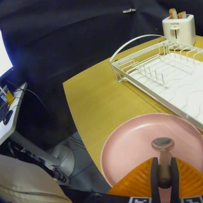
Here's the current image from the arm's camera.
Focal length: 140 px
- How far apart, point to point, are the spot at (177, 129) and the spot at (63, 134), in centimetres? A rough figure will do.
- ~125 cm.
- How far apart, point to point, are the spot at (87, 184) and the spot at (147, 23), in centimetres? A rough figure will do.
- ~154 cm.
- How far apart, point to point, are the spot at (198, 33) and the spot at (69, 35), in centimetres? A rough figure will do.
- ~84 cm.
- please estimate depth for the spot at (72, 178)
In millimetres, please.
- ~1119 mm.
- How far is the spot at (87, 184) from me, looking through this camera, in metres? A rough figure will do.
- ~1.02 m.
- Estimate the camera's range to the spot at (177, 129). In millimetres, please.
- ~242 mm.
